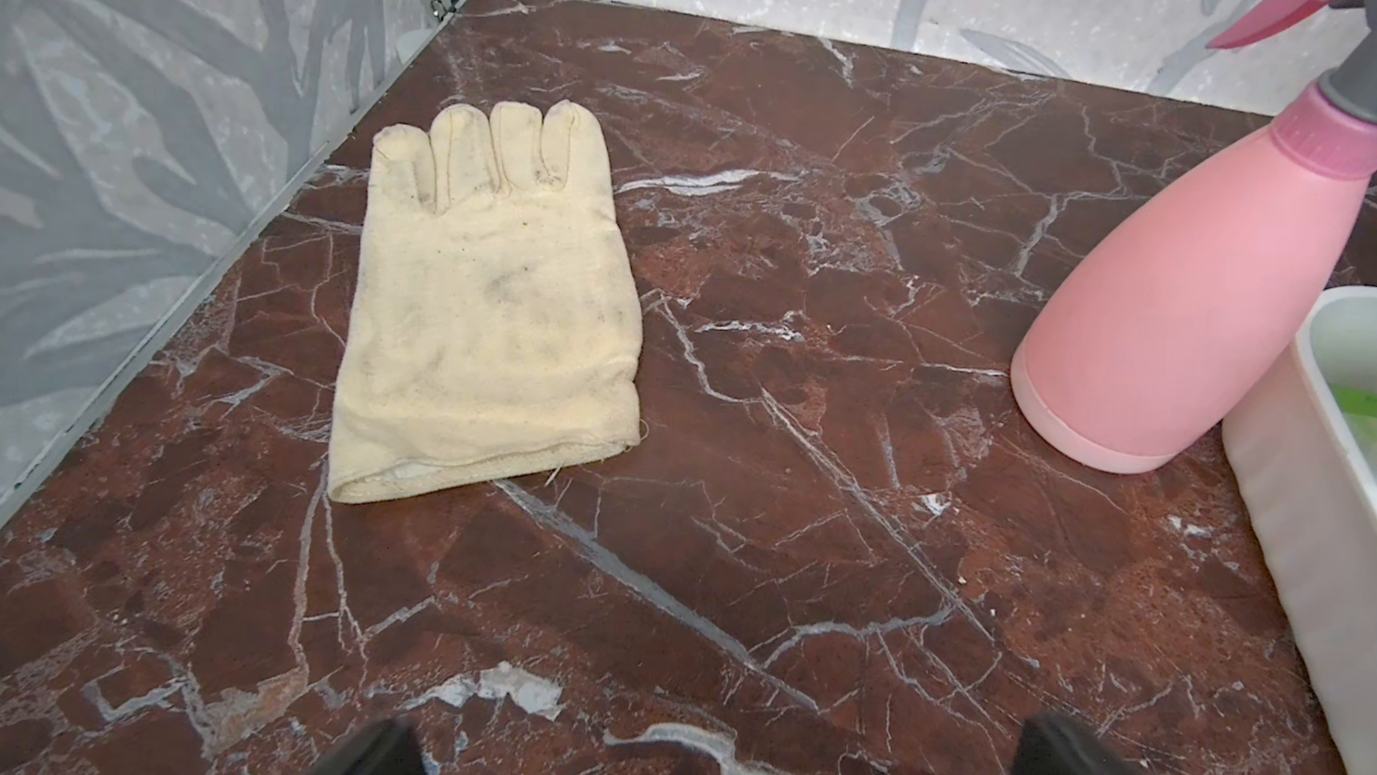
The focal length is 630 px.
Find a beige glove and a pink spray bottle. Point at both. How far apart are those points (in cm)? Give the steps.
Beige glove: pixel (492, 330), depth: about 30.6 cm
Pink spray bottle: pixel (1176, 314), depth: about 23.0 cm
Gap in the image plane: about 27.8 cm
Depth gap = 30.6 - 23.0 = 7.6 cm
Straight-line distance = sqrt(gap in the image plane^2 + depth gap^2) = sqrt(27.8^2 + 7.6^2) = 28.8 cm
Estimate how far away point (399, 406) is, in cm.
28.0
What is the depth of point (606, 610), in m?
0.24
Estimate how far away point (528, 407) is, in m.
0.28
